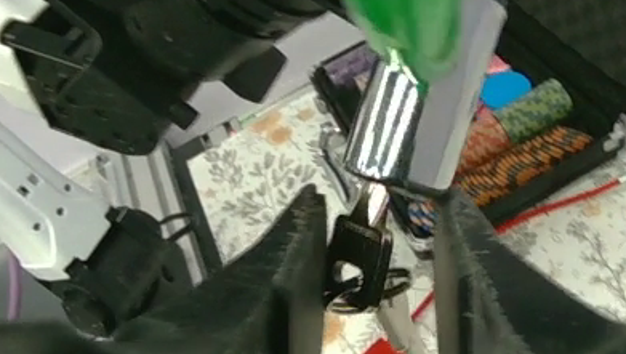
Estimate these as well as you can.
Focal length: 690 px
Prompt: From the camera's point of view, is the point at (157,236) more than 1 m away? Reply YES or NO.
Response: NO

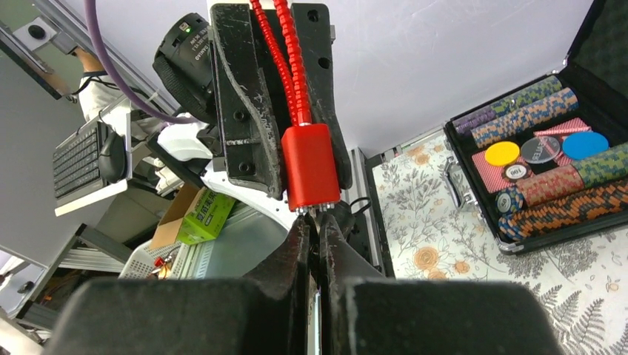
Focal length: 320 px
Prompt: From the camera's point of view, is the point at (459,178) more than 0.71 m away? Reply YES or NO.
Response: NO

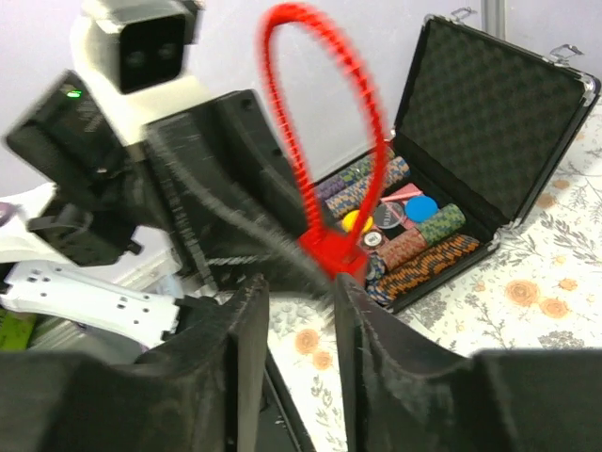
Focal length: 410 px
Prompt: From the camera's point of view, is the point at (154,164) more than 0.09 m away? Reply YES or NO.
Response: YES

